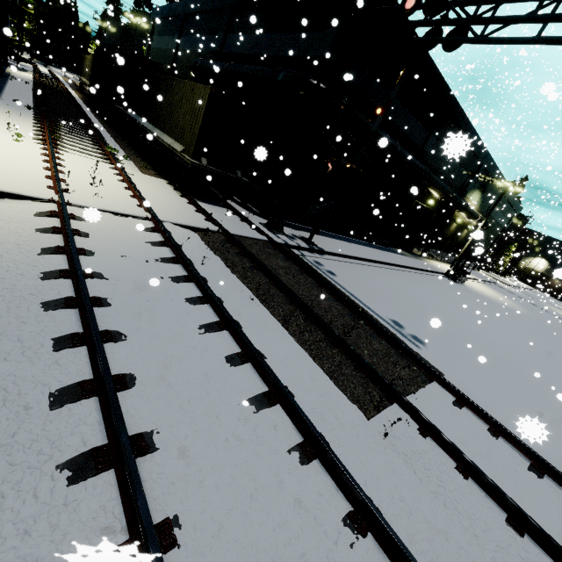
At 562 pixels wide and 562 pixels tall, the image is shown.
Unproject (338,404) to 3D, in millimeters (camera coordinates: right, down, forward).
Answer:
(953, 2044, 4656)

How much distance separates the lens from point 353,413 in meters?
4.66

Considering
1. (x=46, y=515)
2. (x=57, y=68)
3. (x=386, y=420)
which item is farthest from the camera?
(x=57, y=68)

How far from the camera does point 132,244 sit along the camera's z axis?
6.38 metres

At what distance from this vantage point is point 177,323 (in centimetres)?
467

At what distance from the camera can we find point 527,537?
3.82m

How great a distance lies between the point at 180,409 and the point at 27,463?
134 cm

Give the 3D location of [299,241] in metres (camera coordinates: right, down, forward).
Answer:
(0.84, -1.86, 13.09)

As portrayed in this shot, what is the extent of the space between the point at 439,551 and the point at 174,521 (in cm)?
293

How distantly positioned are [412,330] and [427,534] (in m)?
7.01

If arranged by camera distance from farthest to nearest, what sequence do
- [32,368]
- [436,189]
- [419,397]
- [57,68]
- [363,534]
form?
[57,68], [436,189], [419,397], [32,368], [363,534]

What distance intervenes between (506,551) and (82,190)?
1099 cm

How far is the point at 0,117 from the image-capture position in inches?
444

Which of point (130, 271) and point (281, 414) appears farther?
point (130, 271)

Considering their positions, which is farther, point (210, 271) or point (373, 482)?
point (210, 271)

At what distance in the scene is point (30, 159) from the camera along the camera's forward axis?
817cm

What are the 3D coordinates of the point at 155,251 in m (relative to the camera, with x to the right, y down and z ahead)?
(-2.92, -0.69, 6.55)

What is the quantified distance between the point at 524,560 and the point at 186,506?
429 centimetres

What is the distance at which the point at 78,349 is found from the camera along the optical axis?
3479 millimetres

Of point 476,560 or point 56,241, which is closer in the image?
point 476,560

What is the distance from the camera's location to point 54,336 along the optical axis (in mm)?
3508

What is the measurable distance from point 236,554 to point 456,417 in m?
5.23

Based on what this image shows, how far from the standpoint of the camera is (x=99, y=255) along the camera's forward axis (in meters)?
5.39
